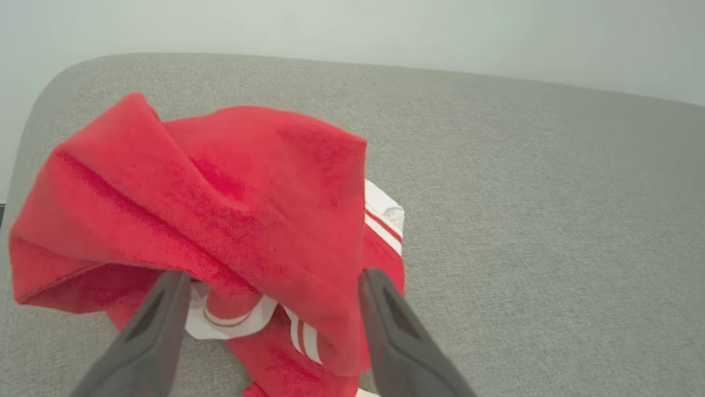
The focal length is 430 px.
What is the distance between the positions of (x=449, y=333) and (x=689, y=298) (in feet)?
0.725

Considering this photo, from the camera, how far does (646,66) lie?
0.678 meters

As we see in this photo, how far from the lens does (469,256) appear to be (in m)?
0.291

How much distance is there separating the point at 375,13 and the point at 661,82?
0.455 m

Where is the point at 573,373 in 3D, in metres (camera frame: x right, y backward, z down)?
(0.128, -0.252, 0.101)

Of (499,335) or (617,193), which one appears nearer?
(499,335)

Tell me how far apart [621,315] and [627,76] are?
49.2cm

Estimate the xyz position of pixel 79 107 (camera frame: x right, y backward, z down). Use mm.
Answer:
(-197, -296, -68)

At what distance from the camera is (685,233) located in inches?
15.79

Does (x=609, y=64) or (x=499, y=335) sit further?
(x=609, y=64)

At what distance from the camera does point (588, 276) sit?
319 millimetres

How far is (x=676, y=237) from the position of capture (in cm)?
39.3

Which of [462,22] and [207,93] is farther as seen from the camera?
[462,22]

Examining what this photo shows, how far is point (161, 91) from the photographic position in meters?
0.321

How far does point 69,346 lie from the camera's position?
0.175 m

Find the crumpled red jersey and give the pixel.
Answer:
(222, 185)

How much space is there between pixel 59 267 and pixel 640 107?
637mm

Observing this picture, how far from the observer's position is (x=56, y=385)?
0.530 ft
